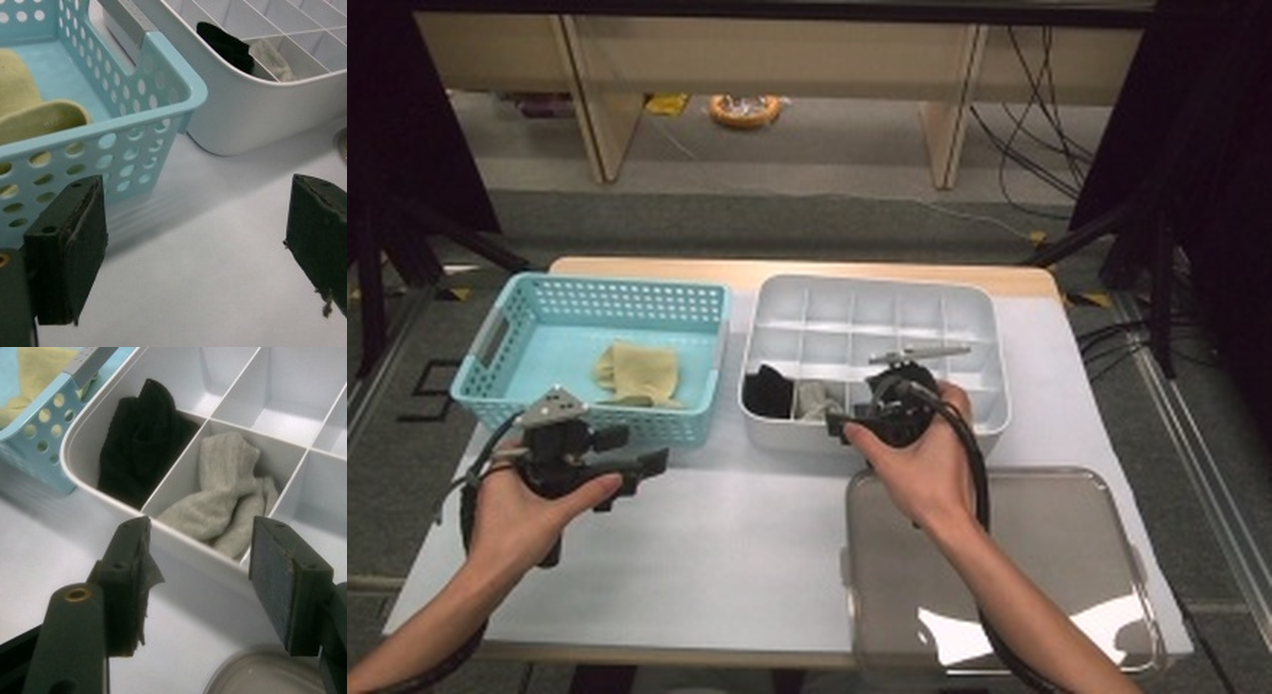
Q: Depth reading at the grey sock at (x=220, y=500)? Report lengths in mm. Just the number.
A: 169
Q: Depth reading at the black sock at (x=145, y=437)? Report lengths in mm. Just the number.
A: 189
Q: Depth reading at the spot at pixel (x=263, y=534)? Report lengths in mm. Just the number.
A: 94
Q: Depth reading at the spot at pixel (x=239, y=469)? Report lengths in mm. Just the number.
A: 170
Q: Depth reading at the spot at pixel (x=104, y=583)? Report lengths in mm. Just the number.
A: 70
